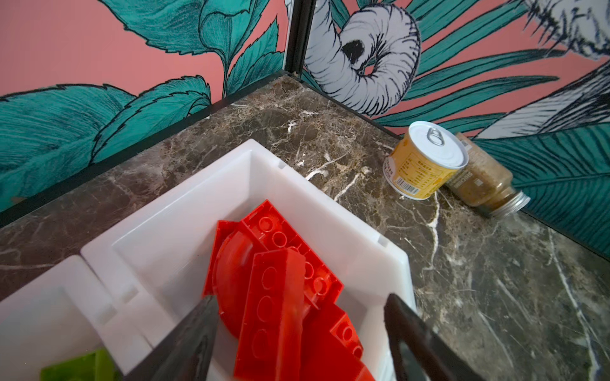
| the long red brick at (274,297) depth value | 125 millimeters |
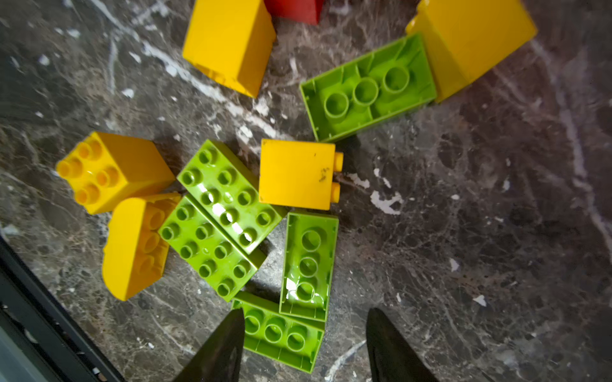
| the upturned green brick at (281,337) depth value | 146 millimeters |
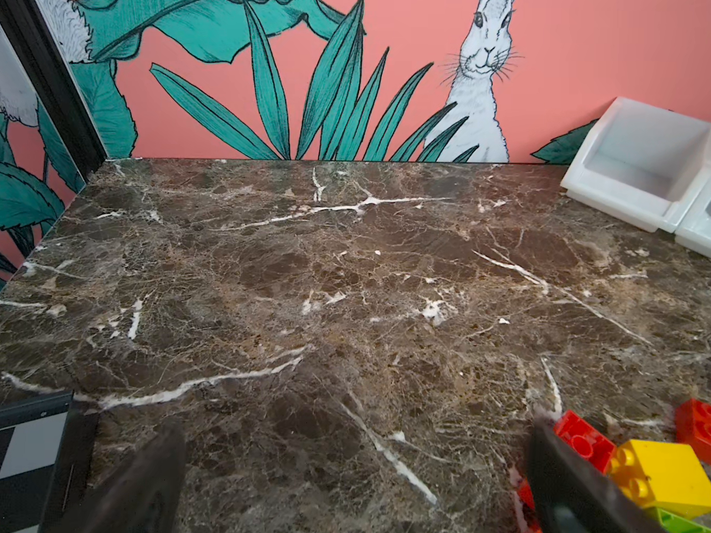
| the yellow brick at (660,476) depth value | 221 millimeters |
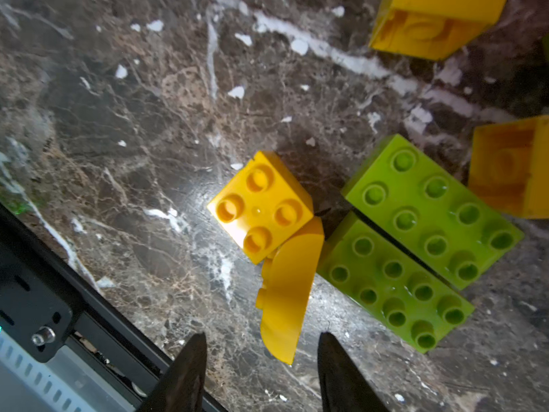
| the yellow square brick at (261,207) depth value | 91 millimeters |
